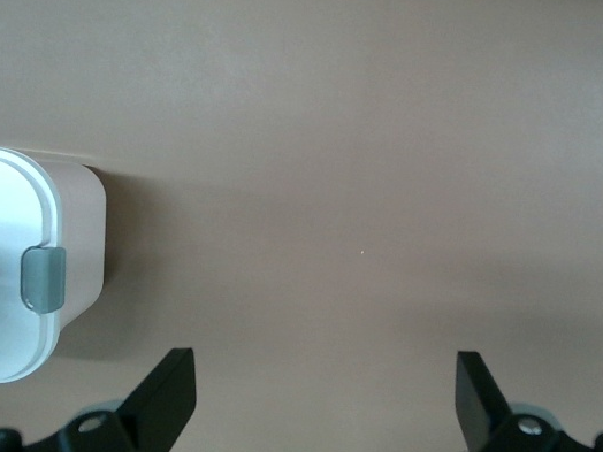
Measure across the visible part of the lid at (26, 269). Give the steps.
Real size: about 22.2 cm
Edges: (26, 156), (26, 375)
Size in pixels = 375 - 156 = 219 px
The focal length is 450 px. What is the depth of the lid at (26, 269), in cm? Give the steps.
Distance = focal length * real size / size in pixels = 450 * 22.2 / 219 = 45.6 cm
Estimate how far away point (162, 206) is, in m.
0.577
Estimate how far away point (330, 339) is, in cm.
60.3
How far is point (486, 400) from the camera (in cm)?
12.2
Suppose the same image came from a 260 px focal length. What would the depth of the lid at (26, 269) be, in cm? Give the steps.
Distance = focal length * real size / size in pixels = 260 * 22.2 / 219 = 26.4 cm
